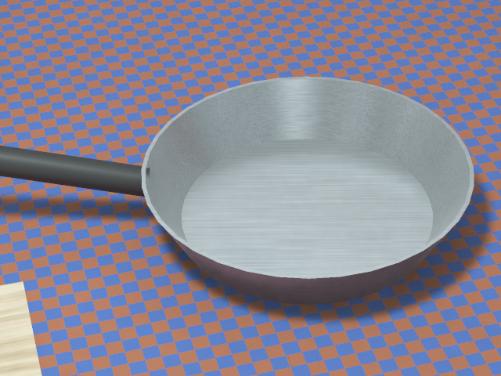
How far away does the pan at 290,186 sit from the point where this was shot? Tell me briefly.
Approximately 1100 mm.

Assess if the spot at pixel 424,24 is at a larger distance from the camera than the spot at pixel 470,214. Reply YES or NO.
YES.

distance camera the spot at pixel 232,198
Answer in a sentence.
The camera is 1089 mm from the spot at pixel 232,198.

